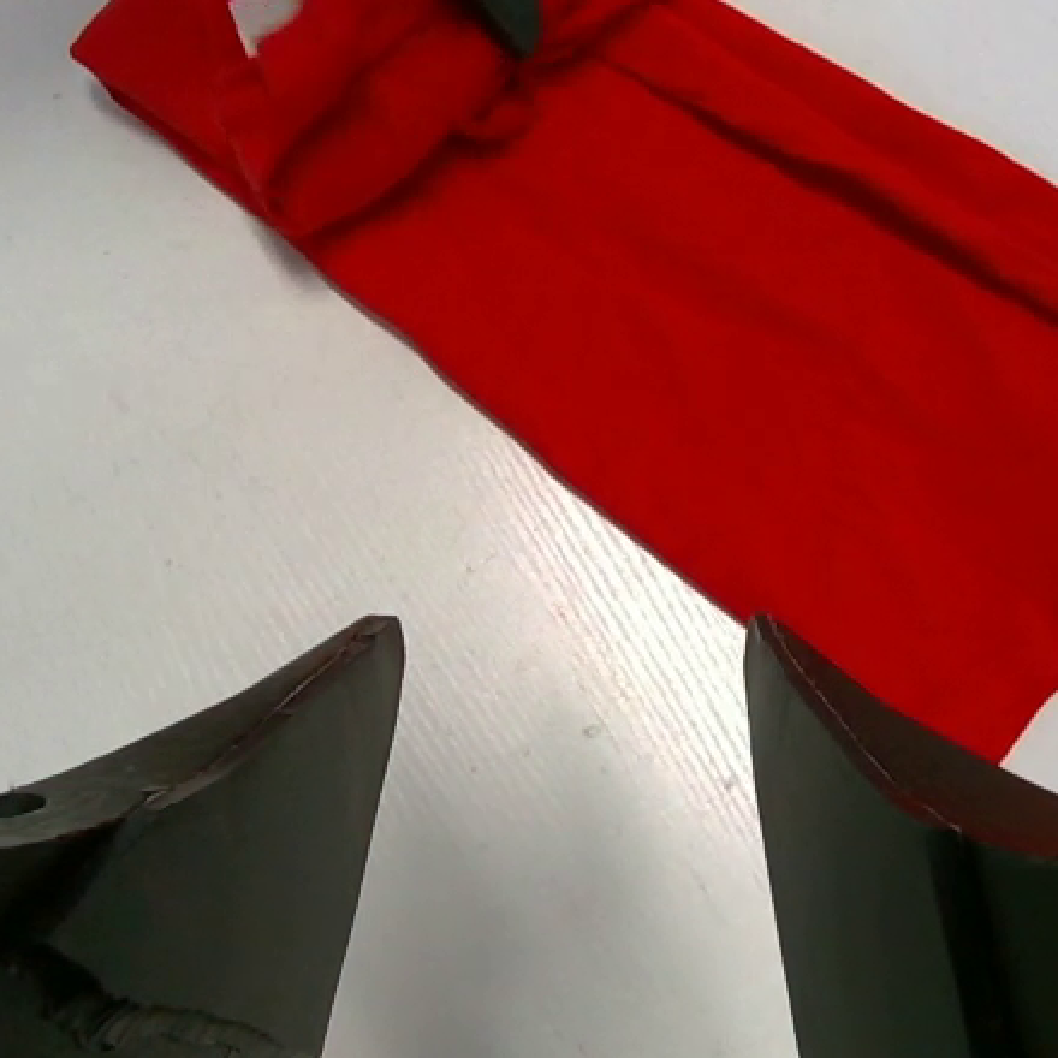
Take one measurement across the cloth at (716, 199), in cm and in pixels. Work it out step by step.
Actual size ≈ 17.8 cm
Edges: (549, 462), (810, 53)
Apparent size = √((810 - 549)² + (462 - 53)²) = 485 px
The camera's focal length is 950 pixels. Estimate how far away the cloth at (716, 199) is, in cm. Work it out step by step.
Distance from the camera = focal length · actual size / apparent size = 950 · 17.8 / 485 = 34.9 cm
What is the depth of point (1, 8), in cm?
35.7
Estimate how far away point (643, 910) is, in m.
0.293
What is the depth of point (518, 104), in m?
0.334
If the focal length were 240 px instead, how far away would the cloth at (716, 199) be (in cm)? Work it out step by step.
Distance from the camera = focal length · actual size / apparent size = 240 · 17.8 / 485 = 8.8 cm
